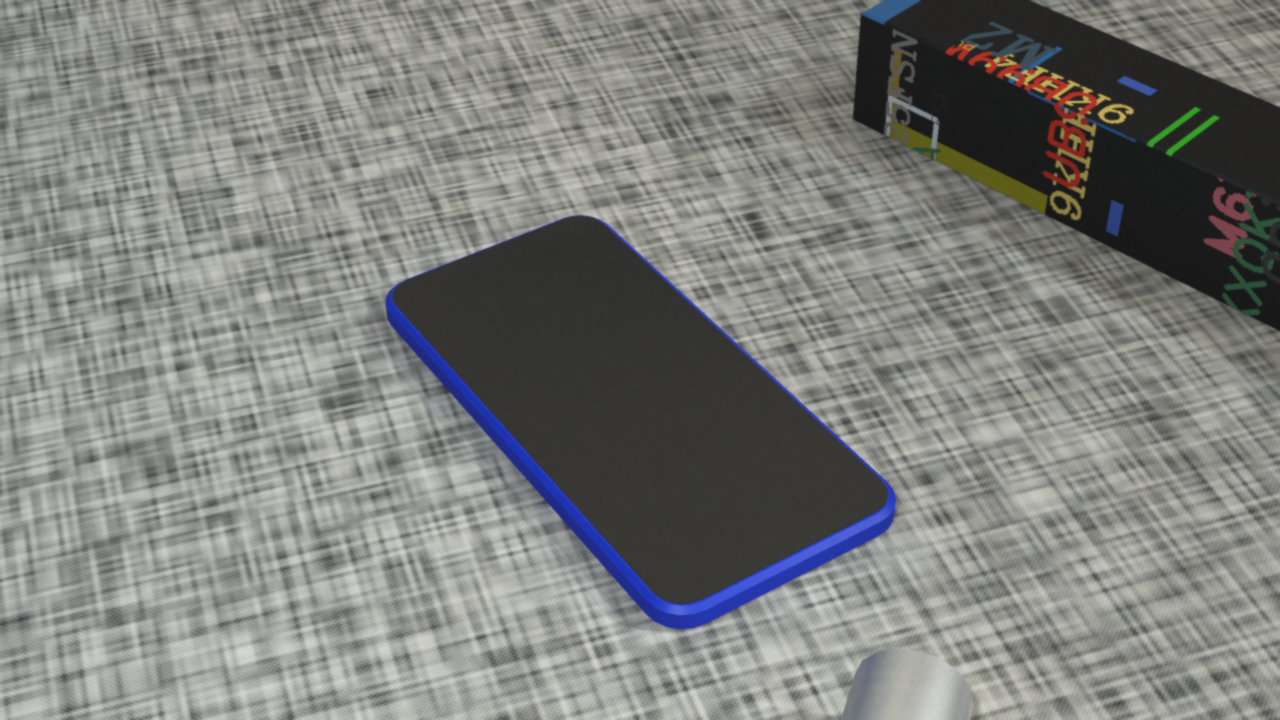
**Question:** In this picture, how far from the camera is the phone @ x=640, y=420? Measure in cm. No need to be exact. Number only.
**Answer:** 51

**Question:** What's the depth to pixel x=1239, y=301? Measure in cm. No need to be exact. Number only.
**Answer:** 55

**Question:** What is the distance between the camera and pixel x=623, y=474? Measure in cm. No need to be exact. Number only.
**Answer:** 49

